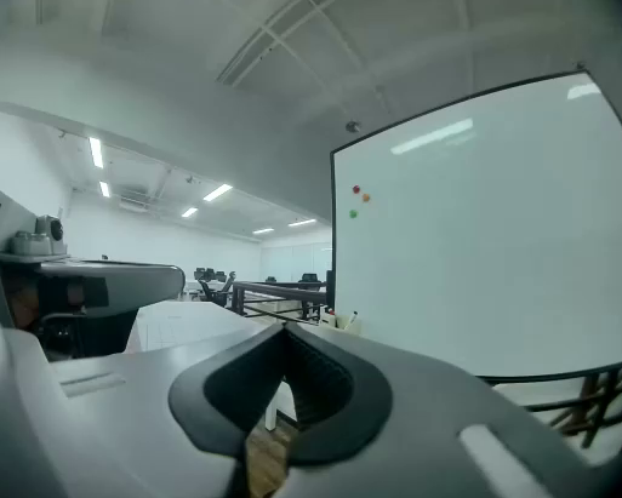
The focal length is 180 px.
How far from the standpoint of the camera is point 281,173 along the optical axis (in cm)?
244.1

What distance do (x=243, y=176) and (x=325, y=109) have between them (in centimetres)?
162.0

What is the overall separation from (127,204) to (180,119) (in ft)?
13.665

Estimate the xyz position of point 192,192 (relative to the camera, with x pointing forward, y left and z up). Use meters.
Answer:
(4.097, 3.115, 1.483)

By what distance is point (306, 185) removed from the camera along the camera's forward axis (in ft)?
9.101

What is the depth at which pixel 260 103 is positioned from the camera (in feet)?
6.707

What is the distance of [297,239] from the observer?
17.803 ft

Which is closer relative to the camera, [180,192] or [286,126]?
[286,126]

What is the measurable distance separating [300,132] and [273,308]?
2.790 m

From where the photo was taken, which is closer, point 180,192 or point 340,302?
point 340,302

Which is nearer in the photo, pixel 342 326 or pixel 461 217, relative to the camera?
pixel 461 217

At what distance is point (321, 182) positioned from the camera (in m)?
3.009

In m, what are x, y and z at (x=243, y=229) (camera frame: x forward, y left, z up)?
(5.123, 1.990, 0.560)

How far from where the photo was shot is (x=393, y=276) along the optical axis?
59.0cm

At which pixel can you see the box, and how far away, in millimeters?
(340,319), 668 millimeters

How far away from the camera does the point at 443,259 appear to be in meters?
0.494

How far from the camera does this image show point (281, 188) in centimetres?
246.1

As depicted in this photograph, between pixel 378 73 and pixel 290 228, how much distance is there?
434.8 cm
